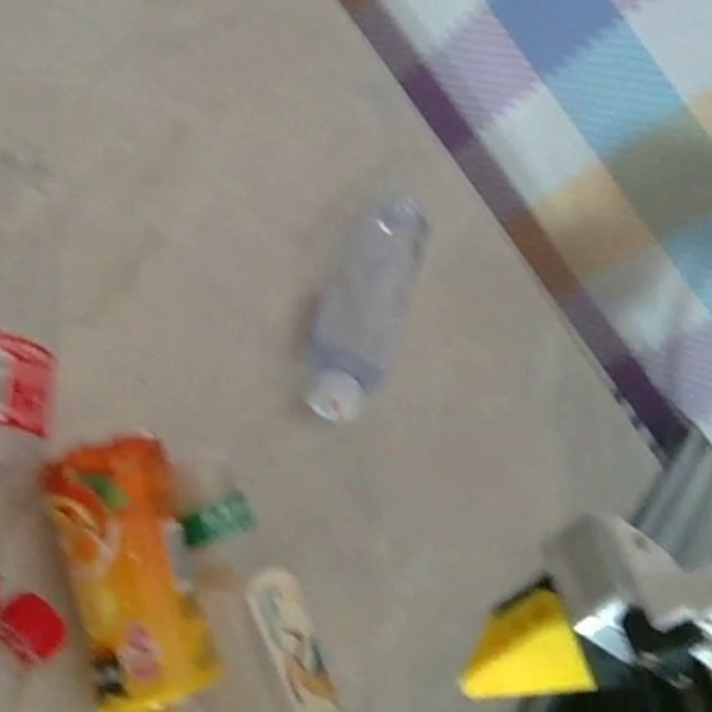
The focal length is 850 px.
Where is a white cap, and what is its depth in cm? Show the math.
Position in the image: (333, 393)
Opposite edges: (311, 384), (359, 408)
Span in the image = sqrt((359 - 311)^2 + (408 - 384)^2) = 54 px
Actual span ≈ 3.4 cm
Depth = focal length * actual span / span in the image = 850 * 3.4 / 54 = 53.5 cm
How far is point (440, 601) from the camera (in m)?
0.557
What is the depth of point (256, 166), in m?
0.621
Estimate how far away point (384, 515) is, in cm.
56.0
